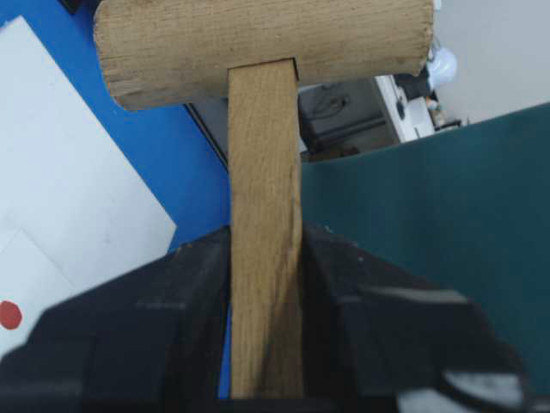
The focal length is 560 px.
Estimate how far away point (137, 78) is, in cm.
15.7
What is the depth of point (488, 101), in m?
2.031
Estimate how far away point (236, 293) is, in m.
0.132
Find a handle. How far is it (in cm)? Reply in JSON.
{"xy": [265, 171], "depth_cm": 14.3}
